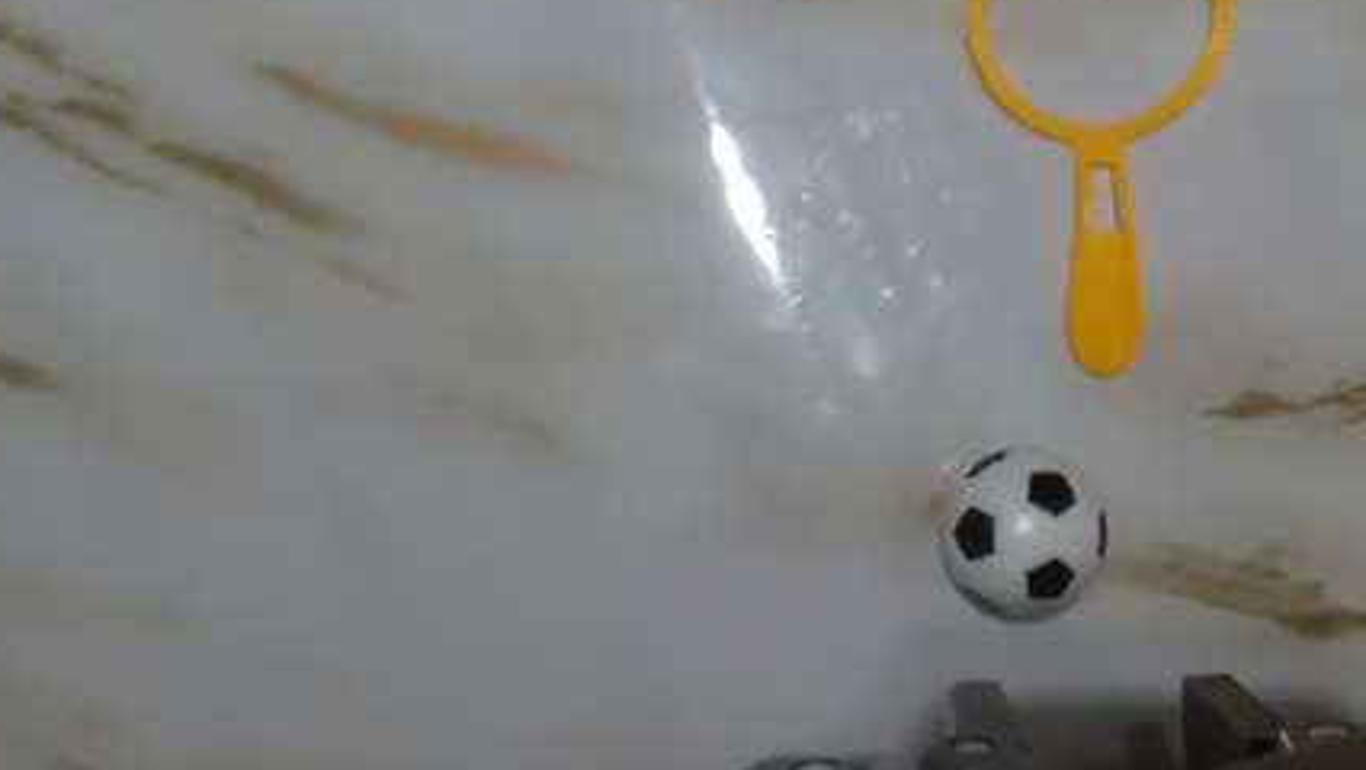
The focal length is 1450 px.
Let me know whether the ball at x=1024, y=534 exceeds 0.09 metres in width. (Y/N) N
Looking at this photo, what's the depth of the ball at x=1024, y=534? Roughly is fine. ~29 centimetres
